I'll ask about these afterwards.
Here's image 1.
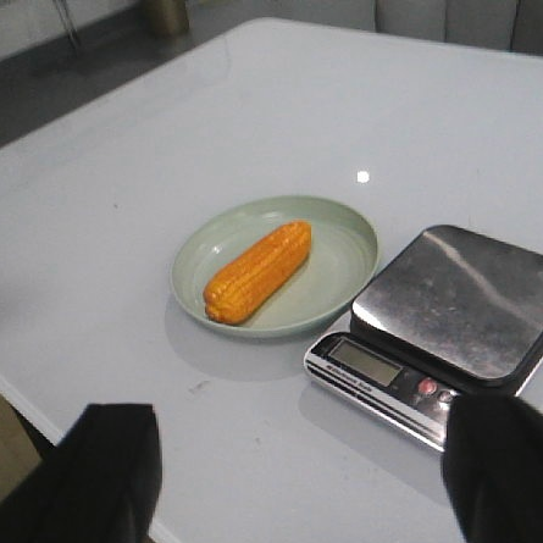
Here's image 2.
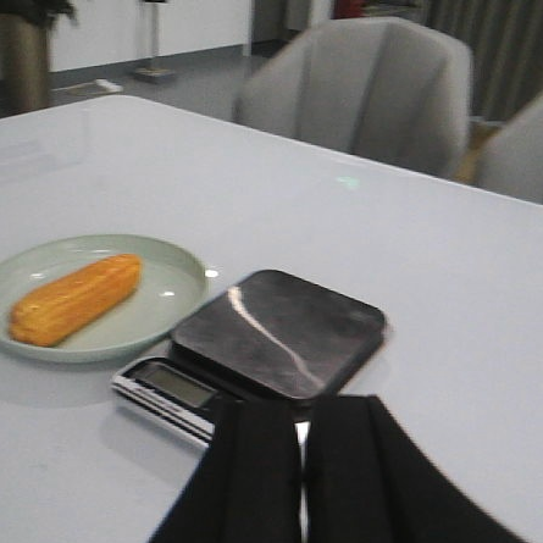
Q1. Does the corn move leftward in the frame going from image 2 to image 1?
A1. No

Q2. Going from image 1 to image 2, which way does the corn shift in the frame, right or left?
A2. Left

